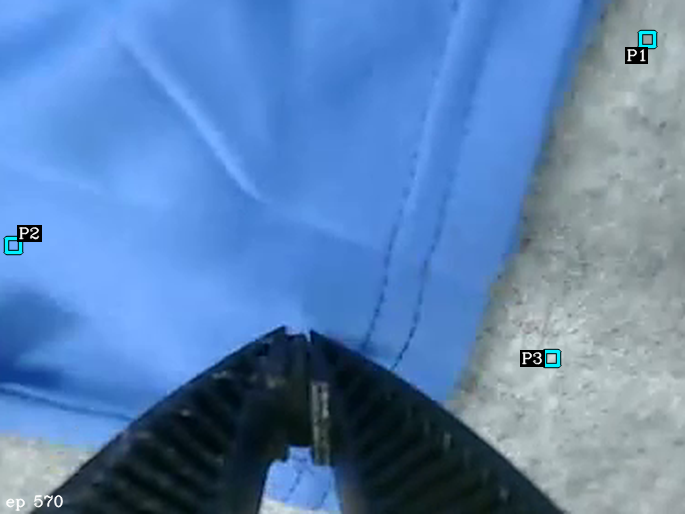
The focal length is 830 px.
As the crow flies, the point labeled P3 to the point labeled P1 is 2.2 inches.
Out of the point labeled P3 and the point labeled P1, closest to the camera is the point labeled P1.
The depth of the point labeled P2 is 5.3 inches.
